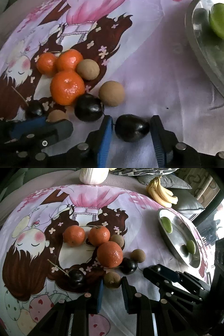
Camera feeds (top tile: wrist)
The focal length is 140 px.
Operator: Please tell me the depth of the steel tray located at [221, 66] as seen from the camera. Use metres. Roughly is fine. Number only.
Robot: 0.13
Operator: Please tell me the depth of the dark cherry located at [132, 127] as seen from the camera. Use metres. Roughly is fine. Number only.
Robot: 0.12
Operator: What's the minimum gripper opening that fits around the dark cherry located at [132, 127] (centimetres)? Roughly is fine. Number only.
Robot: 3
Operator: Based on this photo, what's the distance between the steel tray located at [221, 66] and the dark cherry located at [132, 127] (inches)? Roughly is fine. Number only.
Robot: 4
